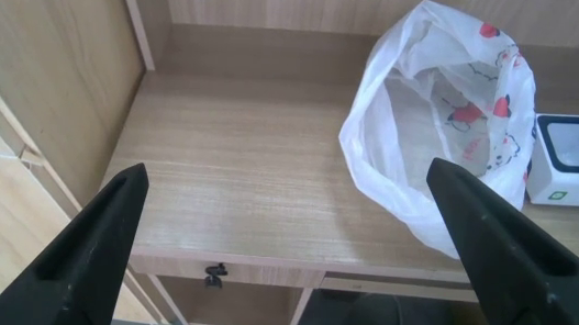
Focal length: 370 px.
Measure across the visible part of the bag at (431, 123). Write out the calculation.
Physical span ≈ 21.1 cm
Edge pixels: (357, 91), (527, 165)
Apparent span = √((527 − 357)² + (165 − 91)²) = 185 px
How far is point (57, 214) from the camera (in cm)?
48.8
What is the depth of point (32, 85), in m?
0.379
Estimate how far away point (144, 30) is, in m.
0.566
